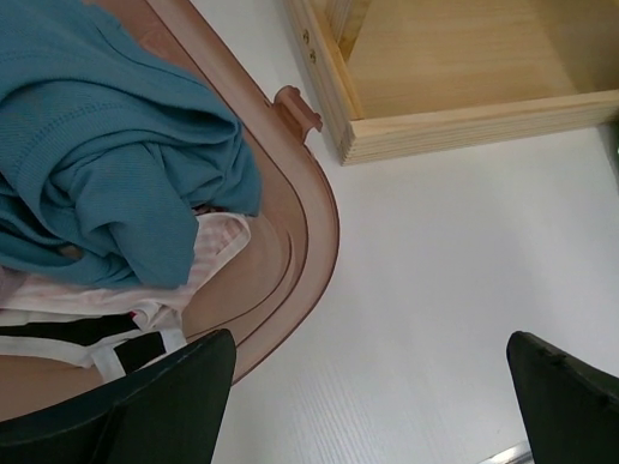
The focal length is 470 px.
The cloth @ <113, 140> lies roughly 0.200 m from the fingertips.
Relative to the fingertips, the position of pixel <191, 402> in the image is lower.
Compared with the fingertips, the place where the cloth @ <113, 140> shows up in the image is higher.
